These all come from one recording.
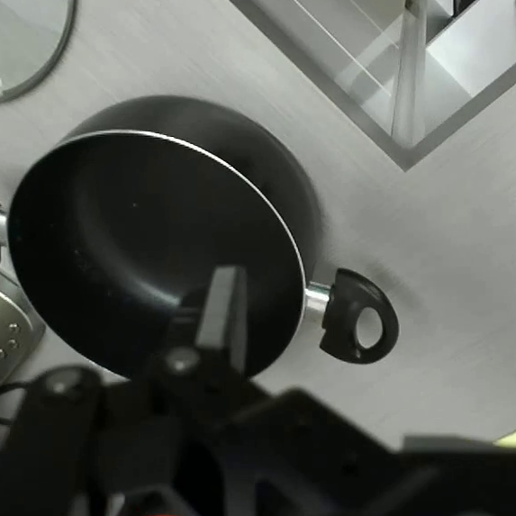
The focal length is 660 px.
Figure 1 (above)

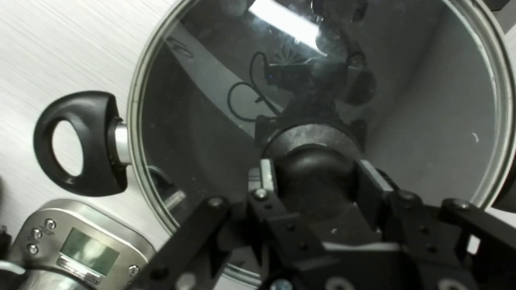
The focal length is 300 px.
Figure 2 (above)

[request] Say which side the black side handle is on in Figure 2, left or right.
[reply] left
